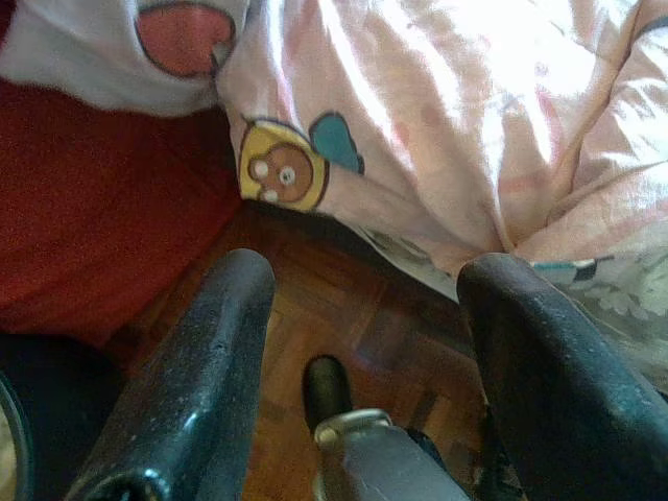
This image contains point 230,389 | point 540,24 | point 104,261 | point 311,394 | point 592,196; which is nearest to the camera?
point 230,389

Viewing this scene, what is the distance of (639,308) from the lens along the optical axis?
0.32m

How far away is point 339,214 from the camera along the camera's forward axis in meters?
0.35

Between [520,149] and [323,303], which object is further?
[323,303]

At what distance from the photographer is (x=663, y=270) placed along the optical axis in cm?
29.2

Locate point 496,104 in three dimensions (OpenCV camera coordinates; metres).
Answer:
(0.102, -0.091, 0.263)

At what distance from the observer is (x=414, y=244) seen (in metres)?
0.38

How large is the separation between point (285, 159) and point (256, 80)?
0.06 metres

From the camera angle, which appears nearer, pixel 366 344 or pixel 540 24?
pixel 540 24

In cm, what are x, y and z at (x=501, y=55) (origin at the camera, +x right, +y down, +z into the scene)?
(10.6, -12.3, 26.5)

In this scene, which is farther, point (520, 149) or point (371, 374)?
point (371, 374)

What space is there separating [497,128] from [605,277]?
0.12 meters

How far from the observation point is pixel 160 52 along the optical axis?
268mm

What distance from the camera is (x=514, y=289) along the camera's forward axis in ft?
0.26

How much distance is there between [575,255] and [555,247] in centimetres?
1.2

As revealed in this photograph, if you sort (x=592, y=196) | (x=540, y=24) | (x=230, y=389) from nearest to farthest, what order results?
(x=230, y=389)
(x=592, y=196)
(x=540, y=24)

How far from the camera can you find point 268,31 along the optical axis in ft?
0.88

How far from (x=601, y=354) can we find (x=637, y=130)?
23.4 cm

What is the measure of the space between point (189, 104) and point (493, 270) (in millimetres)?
309

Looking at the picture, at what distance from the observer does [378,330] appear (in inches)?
26.42

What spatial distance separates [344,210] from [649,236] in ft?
0.66

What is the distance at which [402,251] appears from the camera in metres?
0.43

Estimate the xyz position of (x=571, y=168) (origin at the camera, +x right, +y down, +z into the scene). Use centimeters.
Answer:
(14.6, -5.0, 25.8)
